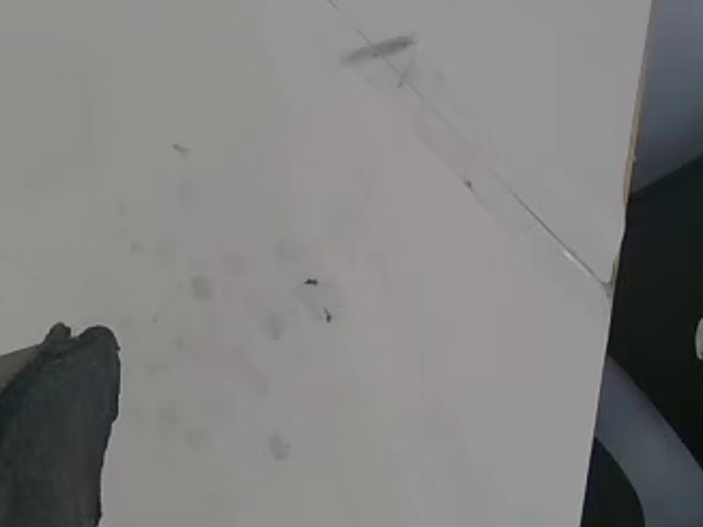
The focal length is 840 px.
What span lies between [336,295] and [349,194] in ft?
0.147

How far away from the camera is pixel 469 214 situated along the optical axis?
35.5 cm

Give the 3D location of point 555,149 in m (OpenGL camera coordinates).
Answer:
(0.105, 0.059, -0.433)

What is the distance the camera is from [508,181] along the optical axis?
38.8 cm

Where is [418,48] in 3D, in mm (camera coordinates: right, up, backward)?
(31, 98, -383)

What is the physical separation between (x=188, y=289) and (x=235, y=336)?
0.064 feet

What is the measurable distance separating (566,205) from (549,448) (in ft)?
0.457

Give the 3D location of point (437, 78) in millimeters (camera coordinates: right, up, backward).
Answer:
(39, 84, -384)

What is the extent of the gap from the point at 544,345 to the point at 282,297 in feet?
0.453

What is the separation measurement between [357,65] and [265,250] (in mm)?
114

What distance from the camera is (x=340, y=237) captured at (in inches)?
11.58

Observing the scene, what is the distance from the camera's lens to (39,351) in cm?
8.4

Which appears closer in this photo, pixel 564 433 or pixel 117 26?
pixel 117 26

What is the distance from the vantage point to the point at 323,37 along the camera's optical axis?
0.338 m

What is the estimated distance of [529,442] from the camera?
31.7cm

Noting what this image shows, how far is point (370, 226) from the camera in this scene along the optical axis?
1.010ft

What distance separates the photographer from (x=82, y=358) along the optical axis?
0.091 m

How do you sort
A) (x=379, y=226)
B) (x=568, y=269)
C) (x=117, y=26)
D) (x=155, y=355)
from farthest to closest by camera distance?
(x=568, y=269) > (x=379, y=226) > (x=117, y=26) > (x=155, y=355)

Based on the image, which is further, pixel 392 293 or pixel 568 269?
pixel 568 269

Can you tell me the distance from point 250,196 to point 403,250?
0.069 m

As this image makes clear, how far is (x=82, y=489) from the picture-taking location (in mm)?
90

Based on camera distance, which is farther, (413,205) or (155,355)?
(413,205)

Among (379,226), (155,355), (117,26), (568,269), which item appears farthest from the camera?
(568,269)
